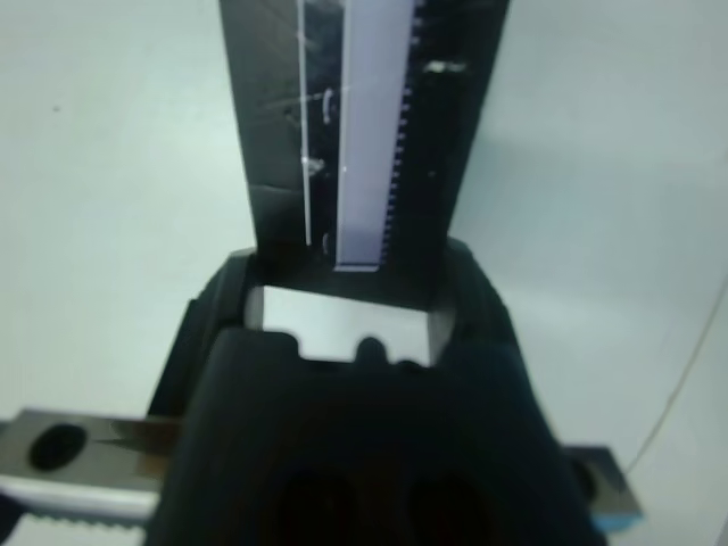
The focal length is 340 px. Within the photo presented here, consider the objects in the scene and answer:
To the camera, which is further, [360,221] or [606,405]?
[606,405]

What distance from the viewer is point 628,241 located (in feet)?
0.590

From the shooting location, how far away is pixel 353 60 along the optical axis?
2.75 inches

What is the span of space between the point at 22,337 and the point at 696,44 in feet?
1.450

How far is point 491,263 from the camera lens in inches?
7.44

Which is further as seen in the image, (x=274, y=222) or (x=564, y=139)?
(x=564, y=139)

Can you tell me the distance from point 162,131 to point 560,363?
265mm

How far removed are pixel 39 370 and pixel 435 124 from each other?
0.928 feet

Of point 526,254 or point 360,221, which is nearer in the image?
point 360,221

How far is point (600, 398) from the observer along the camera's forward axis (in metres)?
0.188

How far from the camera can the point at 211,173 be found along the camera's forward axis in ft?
0.644

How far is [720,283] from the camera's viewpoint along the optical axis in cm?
17.8

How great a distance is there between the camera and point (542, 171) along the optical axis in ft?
0.589

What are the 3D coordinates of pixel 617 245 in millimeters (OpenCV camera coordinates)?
(146, -16, 180)

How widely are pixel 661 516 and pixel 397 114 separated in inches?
11.21

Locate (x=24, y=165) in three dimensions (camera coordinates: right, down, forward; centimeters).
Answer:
(-20.2, -6.9, 20.4)

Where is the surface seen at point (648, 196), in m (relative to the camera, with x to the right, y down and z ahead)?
(0.162, -0.043, 0.177)

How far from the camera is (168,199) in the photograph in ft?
0.654

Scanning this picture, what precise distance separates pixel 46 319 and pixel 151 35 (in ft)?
0.615

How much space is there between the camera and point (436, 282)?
9.9 centimetres

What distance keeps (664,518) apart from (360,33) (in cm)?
30.4
